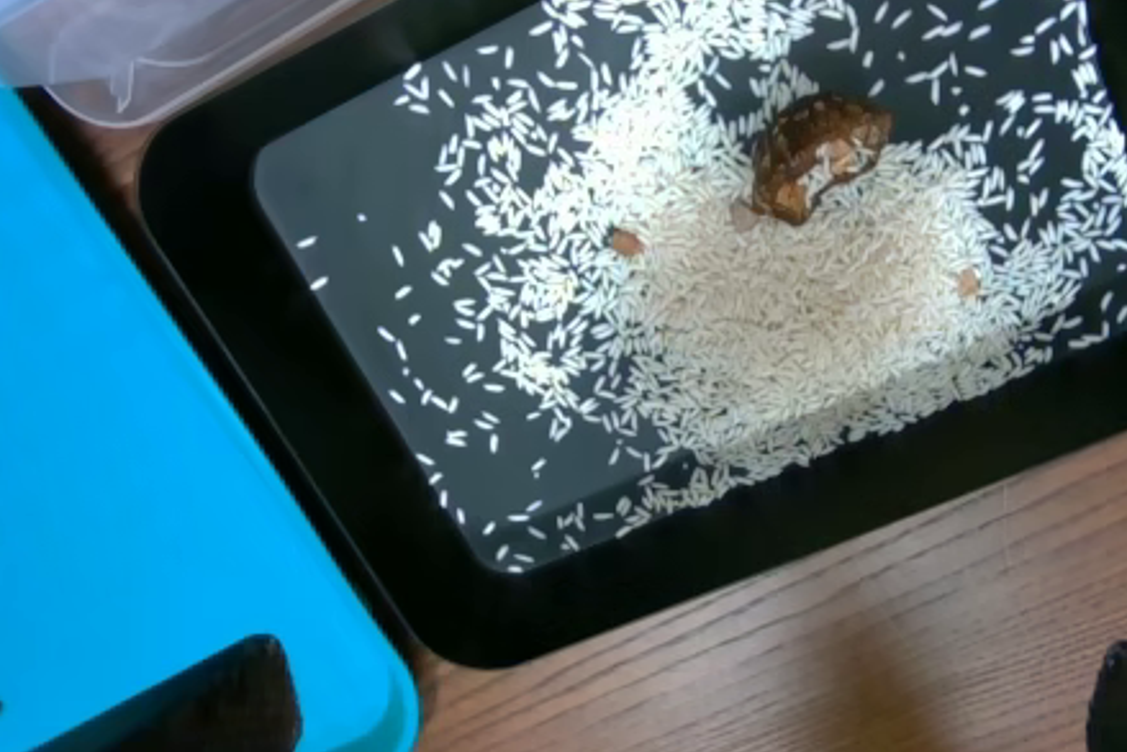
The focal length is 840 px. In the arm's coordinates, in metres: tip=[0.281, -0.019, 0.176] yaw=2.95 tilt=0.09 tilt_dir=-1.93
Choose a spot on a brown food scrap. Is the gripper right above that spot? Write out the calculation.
Brown food scrap: at (825, 139)
Spot straight below the gripper: (684, 298)
Error right in the picture ≈ 0.039 m
Error up in the picture ≈ 0.050 m
Picture right, in the arm's axes = (cos(yaw), sin(yaw)) = (cos(2.95), sin(2.95)) = (-0.982, 0.190)
Picture up, in the arm's axes = (-sin(yaw), cos(yaw)) = (-0.190, -0.982)
Move = error right × picture right + error up × picture up = 0.039 × (-0.982, 0.190) + 0.050 × (-0.190, -0.982) = (-0.048, -0.042) m
New position = tip + move = (0.281, -0.019) + (-0.048, -0.042) = (0.233, -0.061) m
Distance to move = √((-0.048)² + (-0.042)²) = 0.064 m
Lined up (within 0.02 m)? 0.064 ≥ 0.02, so no
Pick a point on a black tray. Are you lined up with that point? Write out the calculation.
Black tray: at (494, 617)
Spot straight below the gripper: (684, 298)
Error right in the picture ≈ -0.066 m
Error up in the picture ≈ -0.108 m
Picture right, in the arm's axes = (cos(yaw), sin(yaw)) = (cos(2.95), sin(2.95)) = (-0.982, 0.190)
Picture up, in the arm's axes = (-sin(yaw), cos(yaw)) = (-0.190, -0.982)
Move = error right × picture right + error up × picture up = -0.066 × (-0.982, 0.190) + (-0.108) × (-0.190, -0.982) = (0.085, 0.094) m
New position = tip + move = (0.281, -0.019) + (0.085, 0.094) = (0.366, 0.075) m
Distance to move = √(0.085² + 0.094²) = 0.127 m
Lined up (within 0.02 m)? 0.127 ≥ 0.02, so no
